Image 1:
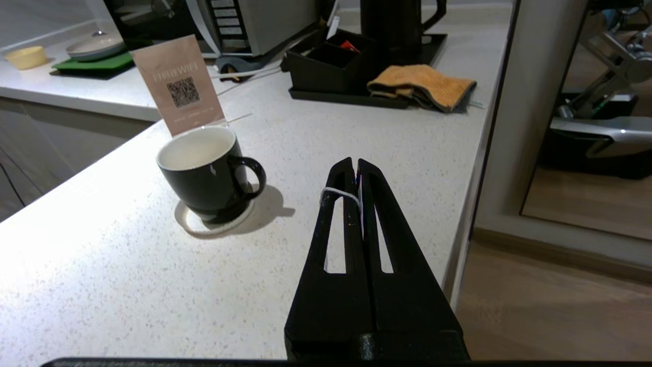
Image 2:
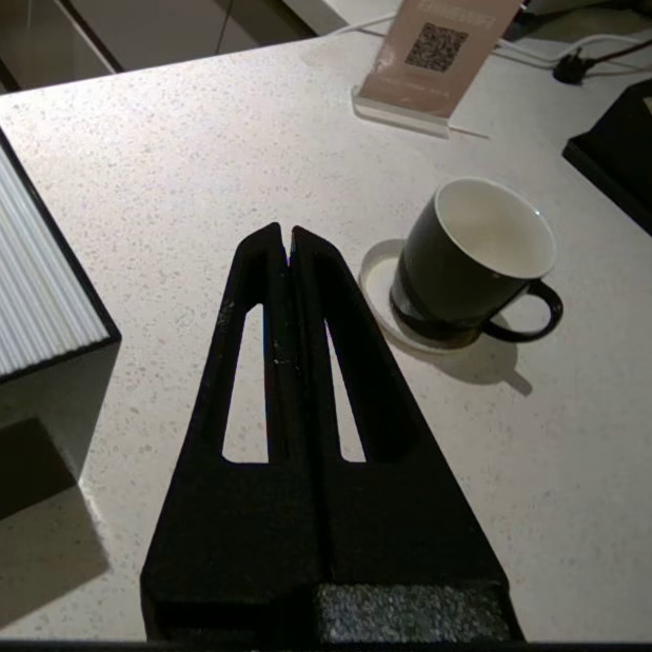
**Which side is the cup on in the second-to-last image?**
Left.

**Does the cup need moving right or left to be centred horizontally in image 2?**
Left.

